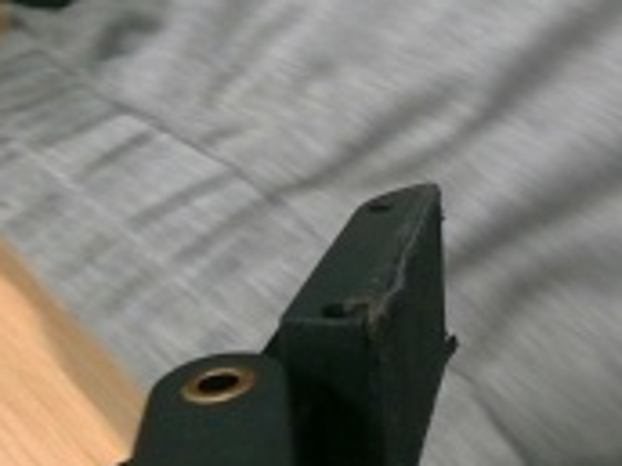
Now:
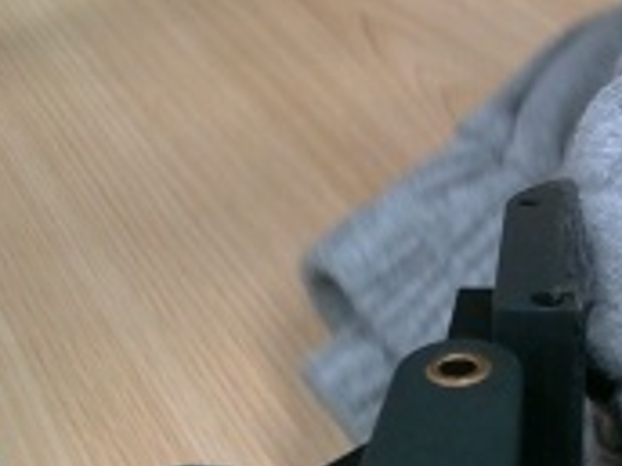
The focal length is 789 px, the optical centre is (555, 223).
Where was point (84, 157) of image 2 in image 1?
out of view
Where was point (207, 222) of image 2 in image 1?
out of view
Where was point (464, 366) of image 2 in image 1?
on the gripper
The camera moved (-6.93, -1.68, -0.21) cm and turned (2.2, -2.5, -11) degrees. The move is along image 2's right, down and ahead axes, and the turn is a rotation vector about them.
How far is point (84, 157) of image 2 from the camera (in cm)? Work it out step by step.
Match in image 1: out of view, so can't triangulate
Depth by eye: about 21.8 cm
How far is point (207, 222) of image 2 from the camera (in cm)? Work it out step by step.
Match in image 1: out of view, so can't triangulate
Depth by eye: about 20.2 cm
